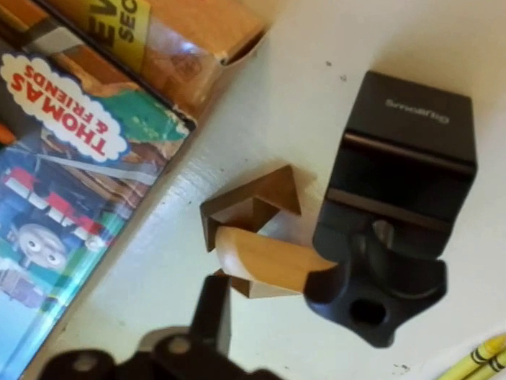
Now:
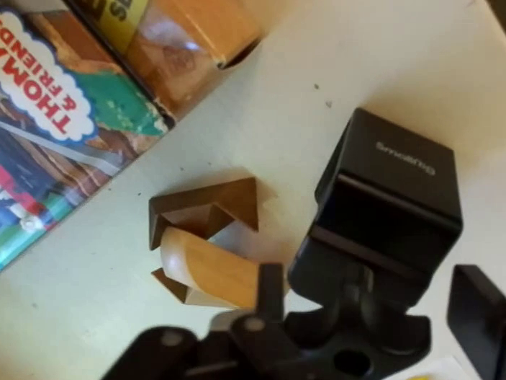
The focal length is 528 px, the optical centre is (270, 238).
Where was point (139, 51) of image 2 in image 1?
[153, 66]
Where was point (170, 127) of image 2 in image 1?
[191, 129]
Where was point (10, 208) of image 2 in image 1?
[74, 232]
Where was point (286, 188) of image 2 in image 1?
[320, 168]
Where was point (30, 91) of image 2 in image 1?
[68, 123]
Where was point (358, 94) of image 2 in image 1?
[367, 59]
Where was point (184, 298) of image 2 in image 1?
[248, 293]
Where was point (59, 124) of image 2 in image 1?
[97, 147]
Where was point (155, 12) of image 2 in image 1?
[156, 27]
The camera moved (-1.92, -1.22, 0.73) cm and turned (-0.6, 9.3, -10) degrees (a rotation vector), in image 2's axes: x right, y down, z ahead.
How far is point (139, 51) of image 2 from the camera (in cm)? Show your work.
In image 1: (153, 66)
Lens distortion: small
Corrected for the turn = (153, 66) rotated by (0.6, -9.3, 10) degrees = (93, 25)
Parallax in x = 93 − 139 = -46 px
Pixels from centre = 93 − 270 = -177 px
Depth = (focal length × move right − pixels from centre × move ahead) ÷ parallax = (528 × (-1.92) − (-177) × 0.73) ÷ (-46) = (-1013.76 − (-129.21)) ÷ (-46) = -884.55 ÷ (-46) = 19.2 cm
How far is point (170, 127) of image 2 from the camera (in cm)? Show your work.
In image 1: (191, 129)
Lens distortion: small
Corrected for the turn = (191, 129) rotated by (0.6, -9.3, 10) degrees = (122, 99)
Parallax in x = 122 − 170 = -48 px
Pixels from centre = 122 − 270 = -148 px
Depth = (focal length × move right − pixels from centre × move ahead) ÷ parallax = (528 × (-1.92) − (-148) × 0.73) ÷ (-48) = (-1013.76 − (-108.04)) ÷ (-48) = -905.72 ÷ (-48) = 18.9 cm
